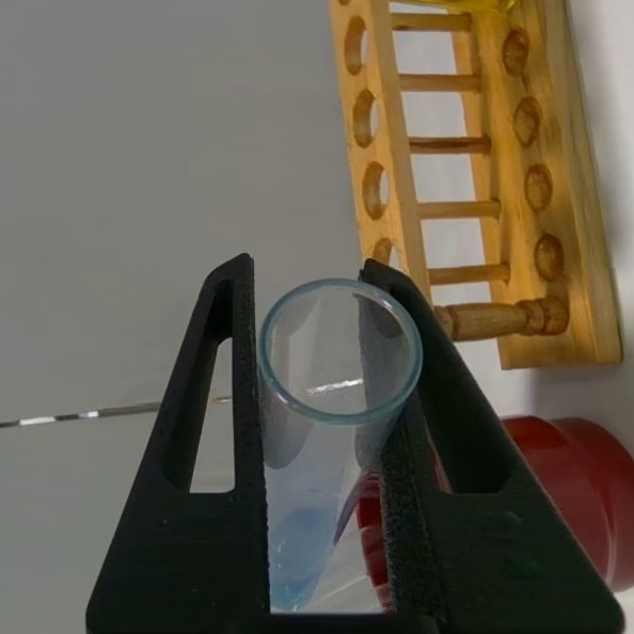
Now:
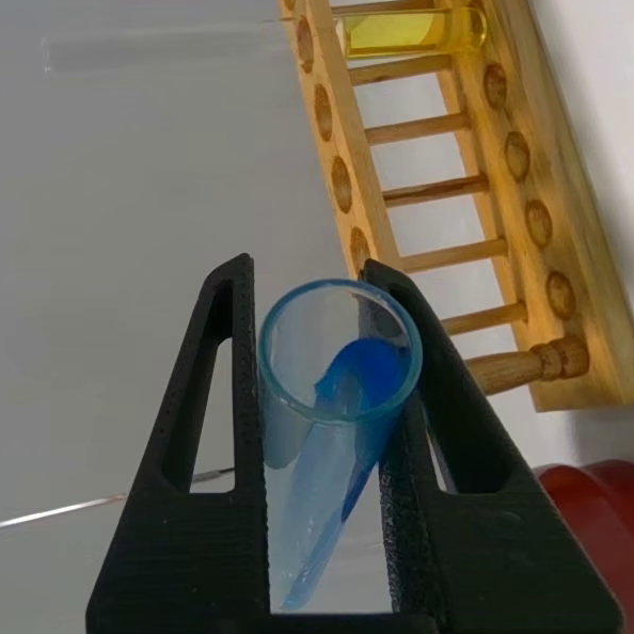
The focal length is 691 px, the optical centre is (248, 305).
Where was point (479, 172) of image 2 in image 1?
[483, 134]
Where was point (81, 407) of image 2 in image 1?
[39, 323]
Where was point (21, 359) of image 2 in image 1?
out of view
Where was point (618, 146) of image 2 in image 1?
[630, 122]
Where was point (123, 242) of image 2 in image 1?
[101, 162]
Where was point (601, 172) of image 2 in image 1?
[607, 145]
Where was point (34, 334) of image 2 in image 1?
out of view
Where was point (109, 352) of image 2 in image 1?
[74, 271]
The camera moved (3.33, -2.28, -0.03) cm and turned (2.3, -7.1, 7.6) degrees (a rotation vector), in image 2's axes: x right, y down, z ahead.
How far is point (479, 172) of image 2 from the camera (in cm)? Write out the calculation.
Same point in image 1: (483, 134)
Lens distortion: small
With the camera's turn undone = (483, 134) rotated by (-2.3, 7.1, -7.6) degrees = (556, 119)
Shift in x = 556 − 479 = 77 px
Pixels from centre = 556 − 248 = 308 px
Depth = (focal length × move right − pixels from centre × move ahead) / shift = (691 × 3.33 − 308 × (-0.03)) / 77 = (2301.03 − (-9.24)) / 77 = 2310.27 / 77 = 30.0 cm
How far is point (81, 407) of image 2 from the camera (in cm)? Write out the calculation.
Same point in image 1: (39, 323)
Lens distortion: small
With the camera's turn undone = (39, 323) rotated by (-2.3, 7.1, -7.6) degrees = (135, 371)
Shift in x = 135 − 81 = 54 px
Pixels from centre = 135 − 248 = -113 px
Depth = (focal length × move right − pixels from centre × move ahead) / shift = (691 × 3.33 − (-113) × (-0.03)) / 54 = (2301.03 − 3.39) / 54 = 2297.64 / 54 = 42.5 cm
